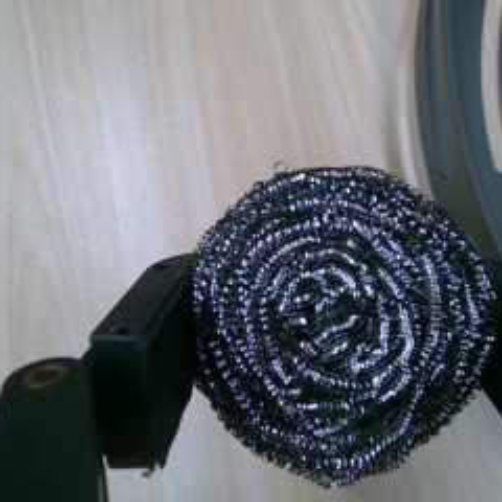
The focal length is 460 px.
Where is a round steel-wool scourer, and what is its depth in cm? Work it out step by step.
Pixel: (346, 302)
Edge pixels: (236, 206), (433, 433)
Size in pixels = √((433 − 236)² + (433 − 206)²) = 301 px
Real size ≈ 5.2 cm
Distance from the camera = focal length × real size ÷ size in pixels = 460 × 5.2 ÷ 301 = 7.9 cm
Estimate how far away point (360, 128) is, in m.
0.187
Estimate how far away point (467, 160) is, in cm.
17.9
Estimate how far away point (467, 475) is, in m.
0.169
